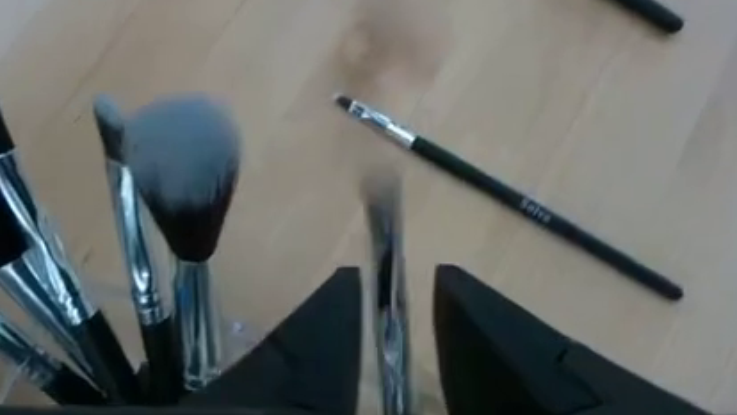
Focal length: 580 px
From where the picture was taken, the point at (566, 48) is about 22.9 centimeters away.
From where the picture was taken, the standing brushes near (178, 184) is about 9.2 centimeters away.
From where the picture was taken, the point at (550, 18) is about 23.4 centimeters away.
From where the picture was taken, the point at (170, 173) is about 9.2 centimeters away.
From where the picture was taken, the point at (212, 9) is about 25.0 centimeters away.
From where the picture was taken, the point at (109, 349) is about 13.0 centimeters away.
